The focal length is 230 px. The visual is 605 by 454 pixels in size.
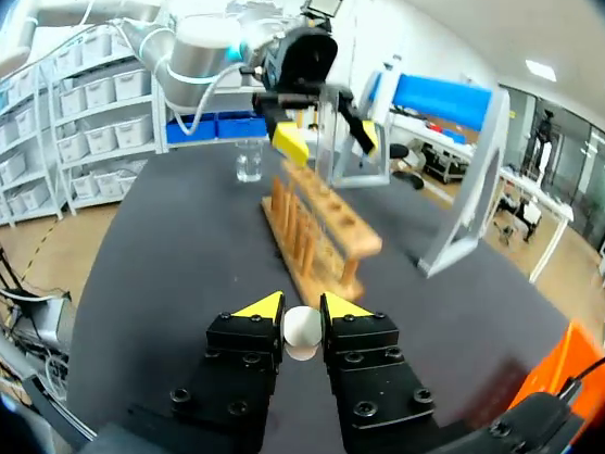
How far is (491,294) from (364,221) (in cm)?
26.3

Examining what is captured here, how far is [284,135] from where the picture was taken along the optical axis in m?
0.198

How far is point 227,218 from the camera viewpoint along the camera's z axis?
0.374 m

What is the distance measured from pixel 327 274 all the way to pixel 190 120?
2182 mm

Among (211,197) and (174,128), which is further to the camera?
(174,128)

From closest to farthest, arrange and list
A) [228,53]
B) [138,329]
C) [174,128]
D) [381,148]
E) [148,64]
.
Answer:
1. [138,329]
2. [228,53]
3. [148,64]
4. [381,148]
5. [174,128]

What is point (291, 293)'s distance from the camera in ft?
0.853

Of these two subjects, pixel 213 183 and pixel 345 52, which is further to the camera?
pixel 345 52

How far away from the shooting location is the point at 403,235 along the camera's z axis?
1.222 feet

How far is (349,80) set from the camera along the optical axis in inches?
88.87

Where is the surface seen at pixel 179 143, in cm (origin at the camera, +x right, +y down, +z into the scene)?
(-99.3, -65.2, 156.8)

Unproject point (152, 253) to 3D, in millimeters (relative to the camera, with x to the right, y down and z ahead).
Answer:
(-217, 42, 280)

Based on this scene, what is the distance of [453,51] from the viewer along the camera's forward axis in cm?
237.8

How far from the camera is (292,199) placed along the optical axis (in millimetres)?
301

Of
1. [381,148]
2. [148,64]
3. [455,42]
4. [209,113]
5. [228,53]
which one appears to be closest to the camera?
[228,53]

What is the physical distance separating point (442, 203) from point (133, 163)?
3.289m

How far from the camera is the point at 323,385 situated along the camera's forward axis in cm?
17.2

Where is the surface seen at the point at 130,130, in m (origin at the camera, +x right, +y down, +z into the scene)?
(-1.406, -0.751, 1.354)

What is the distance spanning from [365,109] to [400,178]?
1550 mm

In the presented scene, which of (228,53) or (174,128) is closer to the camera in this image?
(228,53)

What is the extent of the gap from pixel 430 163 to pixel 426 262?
3272 mm

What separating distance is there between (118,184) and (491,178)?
7.509ft

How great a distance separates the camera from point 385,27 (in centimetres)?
196.1
